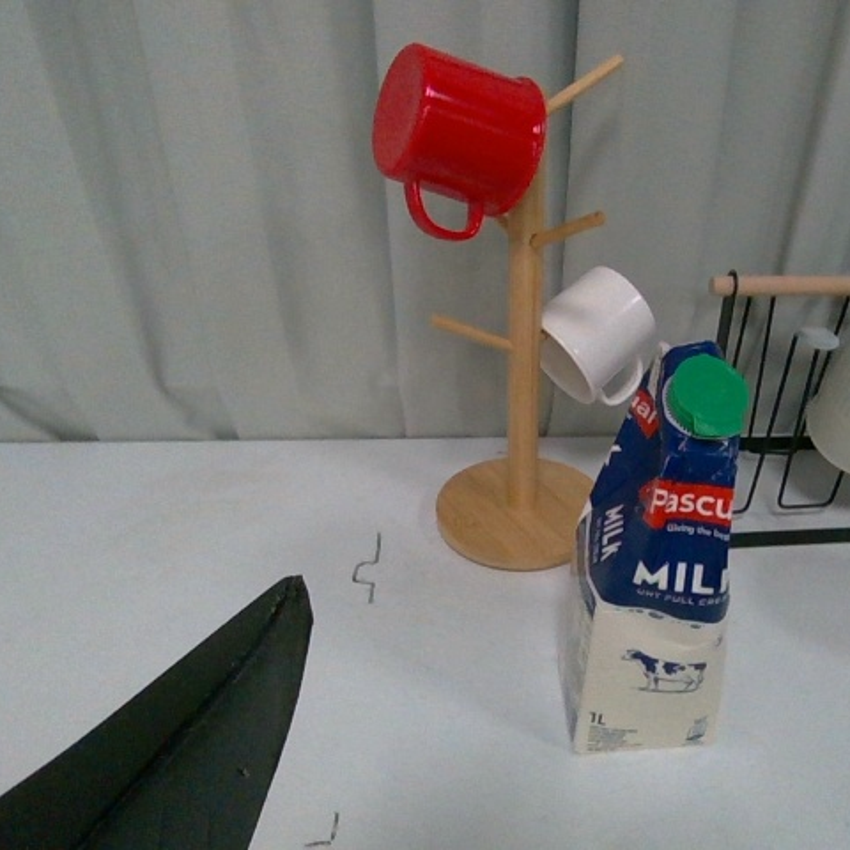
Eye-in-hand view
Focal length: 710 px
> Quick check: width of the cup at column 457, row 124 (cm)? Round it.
9 centimetres
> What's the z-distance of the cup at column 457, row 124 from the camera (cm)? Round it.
34 centimetres
